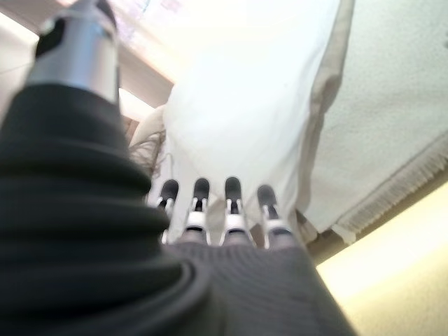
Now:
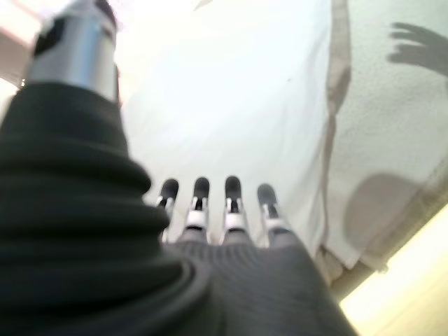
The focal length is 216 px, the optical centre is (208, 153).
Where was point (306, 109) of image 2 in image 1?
[298, 111]
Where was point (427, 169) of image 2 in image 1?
[395, 163]
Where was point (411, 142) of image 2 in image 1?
[382, 140]
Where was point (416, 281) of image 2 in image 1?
[398, 259]
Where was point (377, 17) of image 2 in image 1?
[374, 29]
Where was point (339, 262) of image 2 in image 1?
[314, 229]
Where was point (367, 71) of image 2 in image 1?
[357, 78]
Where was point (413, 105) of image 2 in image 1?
[391, 109]
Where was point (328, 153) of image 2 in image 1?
[311, 147]
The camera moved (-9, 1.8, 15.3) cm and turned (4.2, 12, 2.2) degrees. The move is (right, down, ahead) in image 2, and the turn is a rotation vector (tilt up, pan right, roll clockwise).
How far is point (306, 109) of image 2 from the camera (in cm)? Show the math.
Match in image 1: (298, 111)
Lens distortion: small
Without the rotation = (298, 111) rotated by (-4.2, -12, -2.2) degrees = (247, 127)
Disparity in x = 247 − 306 = -59 px
Pixels from centre = 247 − 208 = 39 px
Depth = (focal length × move right − pixels from centre × move ahead) ÷ disparity = (216 × (-9) − 39 × 15.3) ÷ (-59) = (-1944 − 596.7) ÷ (-59) = -2540.7 ÷ (-59) = 43.1 cm
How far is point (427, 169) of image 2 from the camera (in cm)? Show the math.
Match in image 1: (395, 163)
Lens distortion: too large to triangulate
Estimated depth ≈ 38.3 cm
